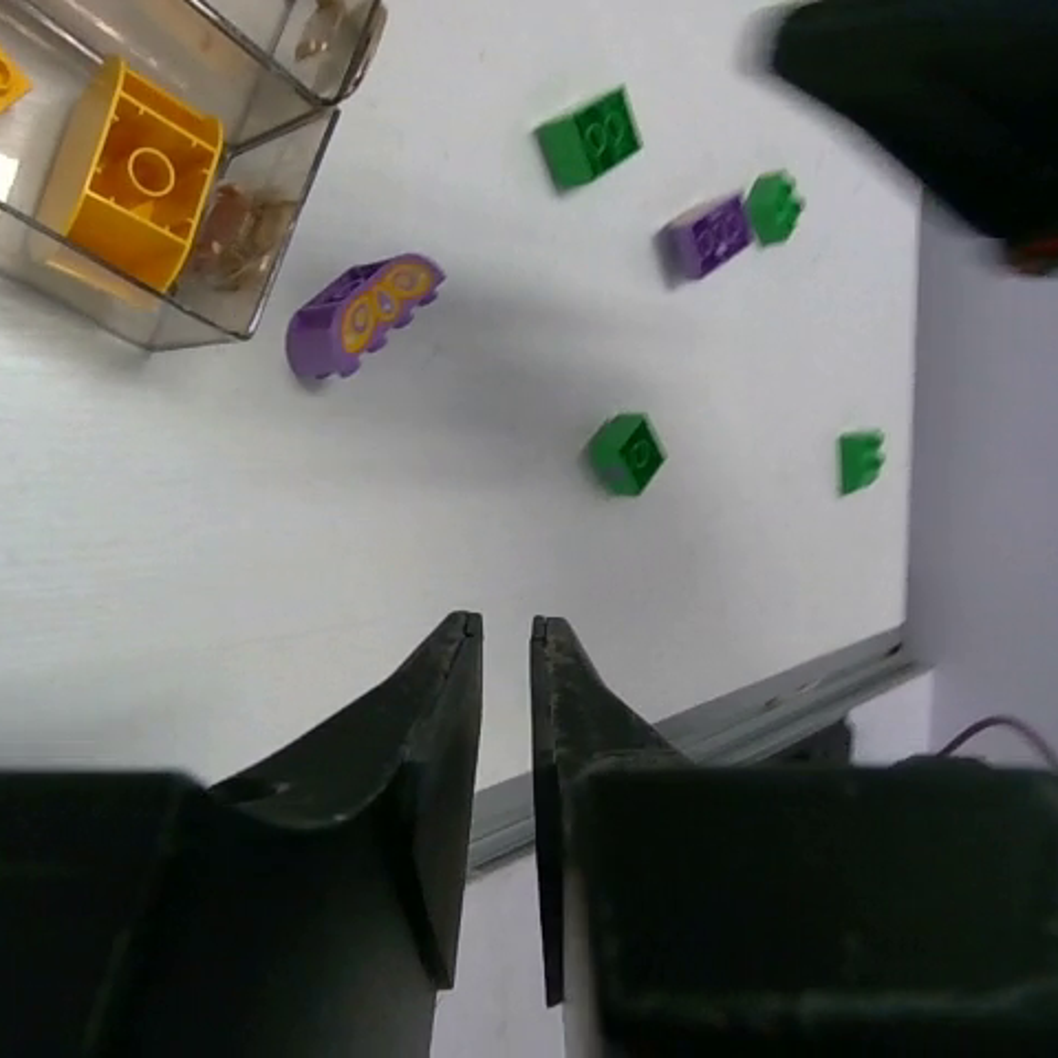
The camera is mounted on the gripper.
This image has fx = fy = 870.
To pick up the green lego at (x=594, y=137), how wide is it across? Tell me briefly.
0.030 meters, roughly.

What's the range from the camera to the green lego at (x=594, y=137)? Tell me briefly.
0.416 meters from the camera.

How far is the purple lego at (x=344, y=320) away from the green lego at (x=594, y=137)? Tell me briefly.
Just about 0.184 meters.

